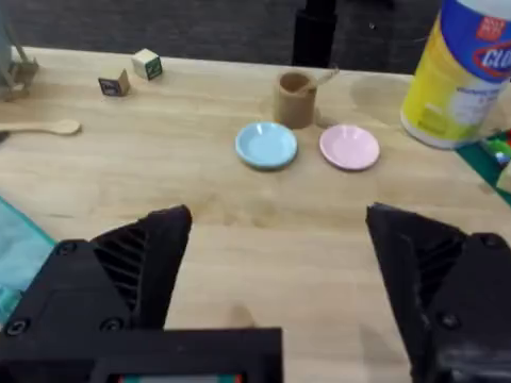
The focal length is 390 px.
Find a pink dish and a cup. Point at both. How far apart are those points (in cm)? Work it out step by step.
Pink dish: pixel (349, 148), depth ≈ 51.7 cm
Cup: pixel (294, 98), depth ≈ 50.2 cm
Gap across the image ≈ 9.7 cm
Depth gap = 51.7 − 50.2 = 1.5 cm
Straight-line distance = √(gap across the image² + depth gap²) = √(9.7² + 1.5²) = 9.8 cm
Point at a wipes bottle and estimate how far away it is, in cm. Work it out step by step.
Position in the image: (468, 69)
Opposite edges: (429, 36), (508, 82)
Span in the image = √((508 − 429)² + (82 − 36)²) = 91 px
True span ≈ 10.6 cm
Depth = focal length × true span / span in the image = 390 × 10.6 / 91 = 45.4 cm
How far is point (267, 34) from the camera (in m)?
2.301
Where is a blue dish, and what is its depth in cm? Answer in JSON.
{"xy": [266, 144], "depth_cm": 50.8}
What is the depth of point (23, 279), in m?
0.316
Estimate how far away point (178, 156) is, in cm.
49.8
